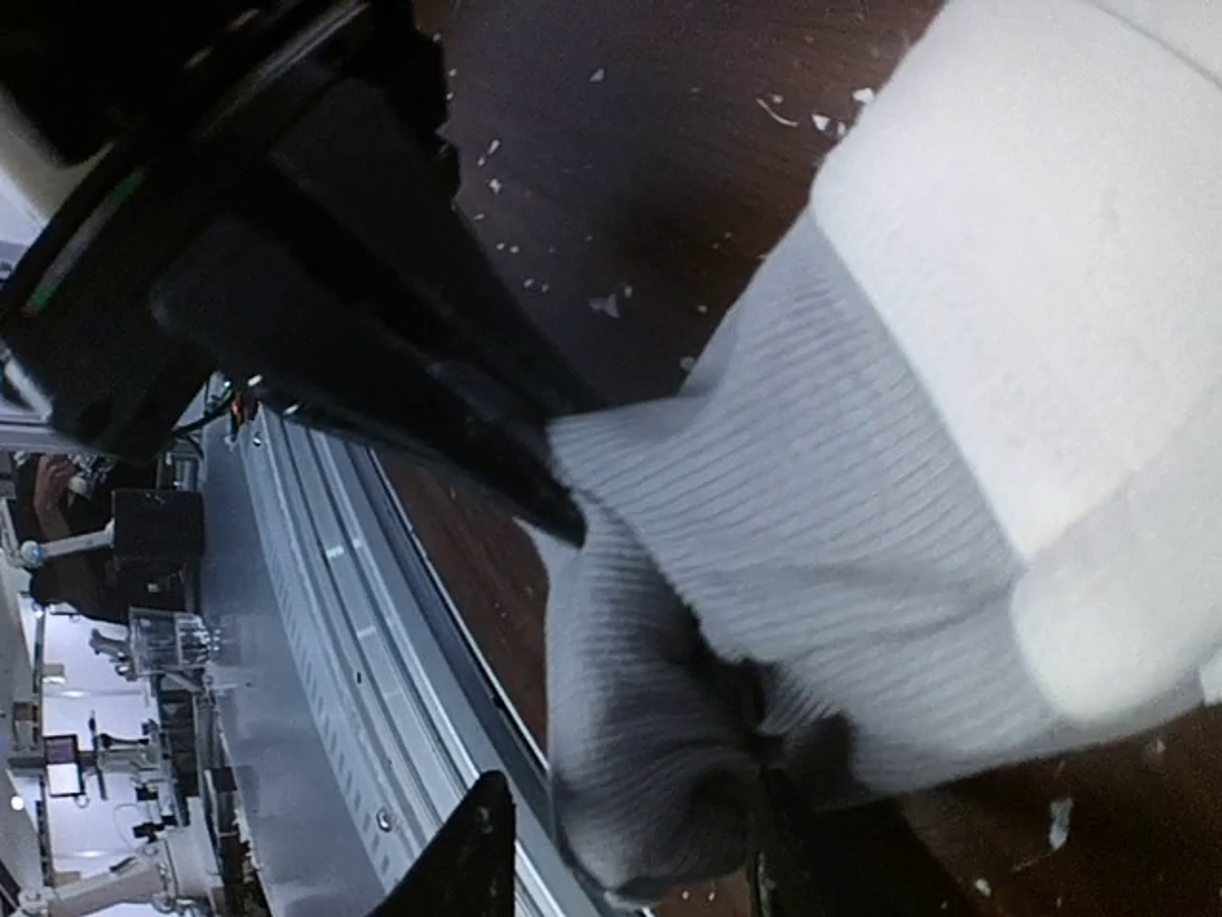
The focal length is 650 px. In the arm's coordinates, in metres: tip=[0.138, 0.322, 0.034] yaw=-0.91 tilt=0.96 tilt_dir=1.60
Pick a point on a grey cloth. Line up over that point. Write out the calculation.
Grey cloth: at (791, 520)
Spot straight below the gripper: (629, 802)
Gap right in the image ≈ 0.034 m
Gap up in the image ≈ 0.045 m
Image right, in the arm's axes = (cos(yaw), sin(yaw)) = (cos(-0.91), sin(-0.91)) = (0.614, -0.790)
Image up, in the arm's axes = (-sin(yaw), cos(yaw)) = (0.790, 0.614)
Move = gap right × image right + gap up × image up = 0.034 × (0.614, -0.790) + 0.045 × (0.790, 0.614) = (0.056, 0.001) m
New position = tip + move = (0.138, 0.322) + (0.056, 0.001) = (0.194, 0.323) m
Distance to move = √(0.056² + 0.001²) = 0.056 m
Lined up before the move (within 0.02 m)? 0.056 ≥ 0.02, so no
